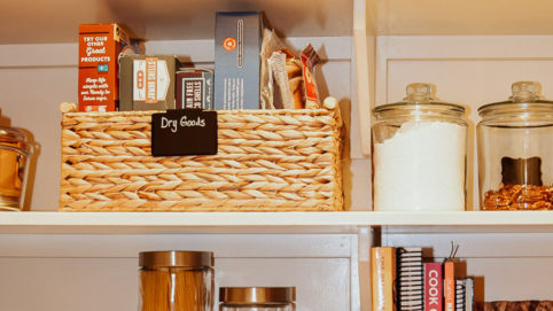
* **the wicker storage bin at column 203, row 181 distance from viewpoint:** 1.5 m.
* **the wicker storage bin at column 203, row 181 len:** 0.4 m.
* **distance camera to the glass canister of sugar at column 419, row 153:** 1.5 m.
